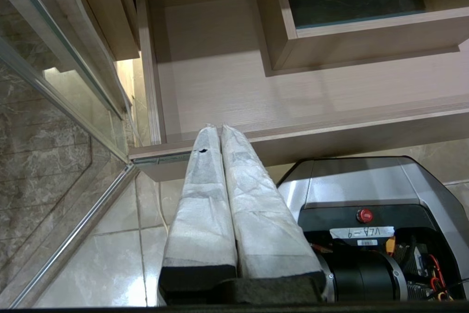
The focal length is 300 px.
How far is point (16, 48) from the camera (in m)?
0.305
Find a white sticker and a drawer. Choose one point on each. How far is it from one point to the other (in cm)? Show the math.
White sticker: at (357, 232), depth ≈ 56.6 cm
Drawer: at (401, 97), depth ≈ 61.2 cm
Difference in the image plane ≈ 28.8 cm
Depth difference = 61.2 - 56.6 = 4.6 cm
Straight-line distance = sqrt(difference in the image plane^2 + depth difference^2) = sqrt(28.8^2 + 4.6^2) = 29.2 cm
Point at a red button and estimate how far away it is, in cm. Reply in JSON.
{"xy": [364, 214], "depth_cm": 56.2}
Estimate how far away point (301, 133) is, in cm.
39.1
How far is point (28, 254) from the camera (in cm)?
75.0
